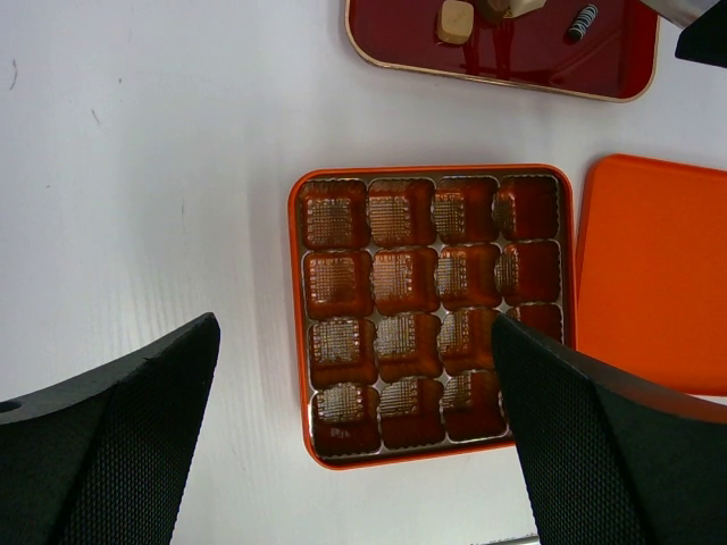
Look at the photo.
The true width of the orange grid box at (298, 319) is 182 millimetres.
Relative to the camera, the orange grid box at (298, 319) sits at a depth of 261 millimetres.
